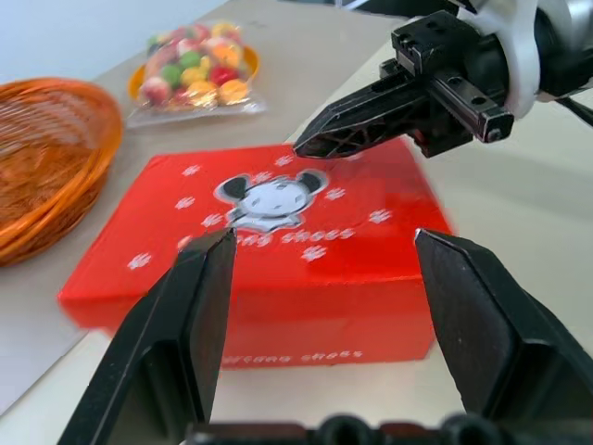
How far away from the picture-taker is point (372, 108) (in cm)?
18.6

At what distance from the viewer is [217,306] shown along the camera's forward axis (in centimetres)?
7.7

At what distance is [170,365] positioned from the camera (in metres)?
0.062

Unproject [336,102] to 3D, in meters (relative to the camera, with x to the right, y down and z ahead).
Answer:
(0.022, -0.066, 0.199)

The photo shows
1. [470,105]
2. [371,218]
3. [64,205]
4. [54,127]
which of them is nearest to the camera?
[470,105]

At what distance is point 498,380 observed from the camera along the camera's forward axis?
6.4 centimetres

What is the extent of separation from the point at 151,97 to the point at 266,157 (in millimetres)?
278

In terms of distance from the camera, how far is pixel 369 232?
0.608ft

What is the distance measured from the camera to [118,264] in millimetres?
193

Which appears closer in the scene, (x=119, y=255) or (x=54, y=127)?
(x=119, y=255)

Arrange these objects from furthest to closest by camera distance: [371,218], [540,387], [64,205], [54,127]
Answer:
[54,127]
[64,205]
[371,218]
[540,387]

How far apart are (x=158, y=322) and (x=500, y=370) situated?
0.060 metres

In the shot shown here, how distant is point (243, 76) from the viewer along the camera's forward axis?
0.474 m

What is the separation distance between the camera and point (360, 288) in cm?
16.8

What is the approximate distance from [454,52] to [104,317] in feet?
0.722

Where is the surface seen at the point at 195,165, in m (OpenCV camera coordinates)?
(-0.069, -0.040, 0.252)

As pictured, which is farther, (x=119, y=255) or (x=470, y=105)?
(x=119, y=255)

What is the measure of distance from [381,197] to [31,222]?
266 millimetres

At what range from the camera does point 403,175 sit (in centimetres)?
21.1

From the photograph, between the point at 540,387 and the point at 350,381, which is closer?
the point at 540,387

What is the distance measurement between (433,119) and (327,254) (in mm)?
90

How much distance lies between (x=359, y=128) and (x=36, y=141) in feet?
1.401

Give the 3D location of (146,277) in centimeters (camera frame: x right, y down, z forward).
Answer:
(-7.5, 2.7, 18.4)
